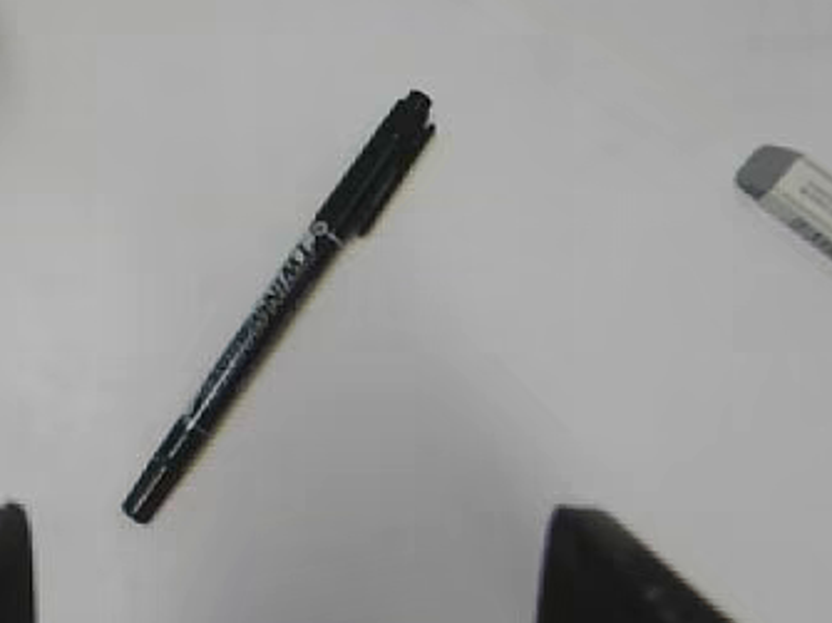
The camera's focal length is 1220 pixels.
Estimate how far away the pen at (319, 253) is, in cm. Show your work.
Actual size: about 13.7 cm
Edge pixels: (129, 517), (429, 102)
Size in pixels = sqrt((429 - 129)^2 + (517 - 102)^2) = 512 px
Distance from the camera = focal length * actual size / size in pixels = 1220 * 13.7 / 512 = 32.6 cm
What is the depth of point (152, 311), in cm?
32.9
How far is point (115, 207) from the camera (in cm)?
33.8
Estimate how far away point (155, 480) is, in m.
0.310
